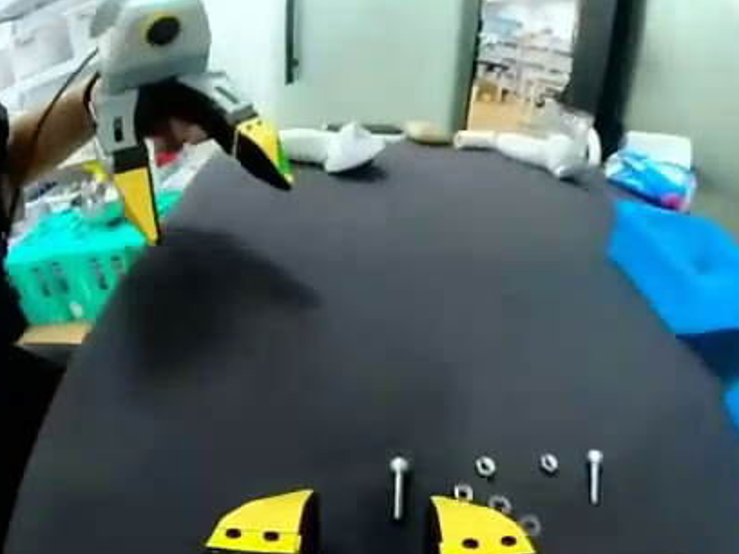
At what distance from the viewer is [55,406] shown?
0.489ft

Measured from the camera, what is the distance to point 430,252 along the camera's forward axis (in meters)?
0.28

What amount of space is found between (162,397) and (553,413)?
19.6cm

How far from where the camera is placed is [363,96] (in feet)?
5.03

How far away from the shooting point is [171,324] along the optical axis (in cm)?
20.7

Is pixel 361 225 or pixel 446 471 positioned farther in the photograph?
pixel 361 225

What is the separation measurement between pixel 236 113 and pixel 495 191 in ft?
0.93

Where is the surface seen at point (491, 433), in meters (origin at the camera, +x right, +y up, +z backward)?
(0.056, -0.071, -0.159)

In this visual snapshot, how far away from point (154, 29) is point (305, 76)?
4.921 feet

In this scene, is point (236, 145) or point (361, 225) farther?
point (361, 225)

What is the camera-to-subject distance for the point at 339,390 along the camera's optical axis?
0.18m

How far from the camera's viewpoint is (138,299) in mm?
225

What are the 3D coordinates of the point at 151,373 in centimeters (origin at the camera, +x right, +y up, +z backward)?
(-11.7, -4.9, -17.6)

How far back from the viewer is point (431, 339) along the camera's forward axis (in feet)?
0.68

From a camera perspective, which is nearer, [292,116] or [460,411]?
[460,411]

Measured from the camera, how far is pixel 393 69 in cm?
145.8

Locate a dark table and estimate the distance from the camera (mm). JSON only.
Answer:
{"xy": [375, 323], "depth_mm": 217}

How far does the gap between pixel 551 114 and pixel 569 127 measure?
1.37 inches
